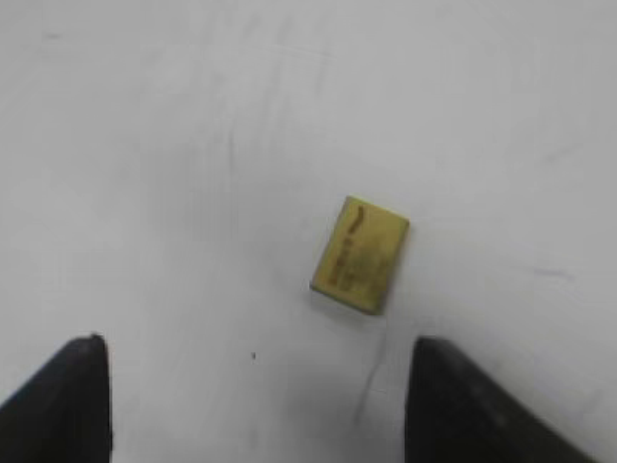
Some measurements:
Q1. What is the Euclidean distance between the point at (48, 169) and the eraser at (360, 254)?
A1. 4.4 inches.

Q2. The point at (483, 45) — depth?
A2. 10.3 inches.

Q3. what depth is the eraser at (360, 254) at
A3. 9.2 inches.

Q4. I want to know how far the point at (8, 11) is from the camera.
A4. 10.5 inches.

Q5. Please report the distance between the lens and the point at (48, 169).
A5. 10.0 inches.

